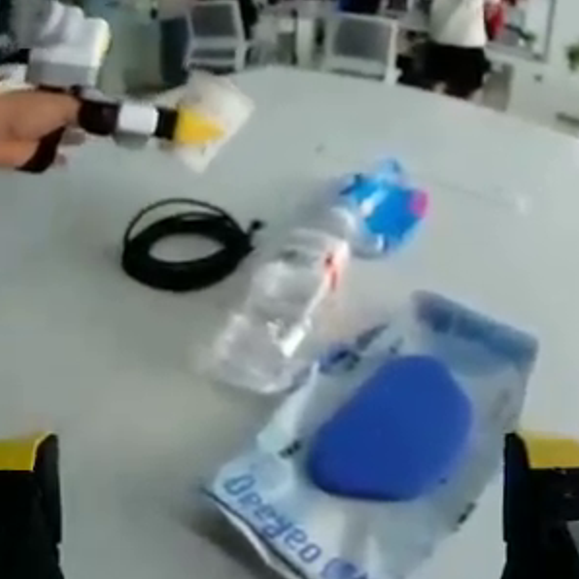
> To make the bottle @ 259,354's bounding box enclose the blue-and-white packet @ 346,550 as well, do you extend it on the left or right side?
right
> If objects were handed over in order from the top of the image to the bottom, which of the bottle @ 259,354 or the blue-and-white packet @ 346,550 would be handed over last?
the blue-and-white packet
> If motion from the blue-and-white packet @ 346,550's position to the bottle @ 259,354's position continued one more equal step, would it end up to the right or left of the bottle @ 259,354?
left
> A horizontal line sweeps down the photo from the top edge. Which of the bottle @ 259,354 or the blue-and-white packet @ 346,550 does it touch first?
the bottle
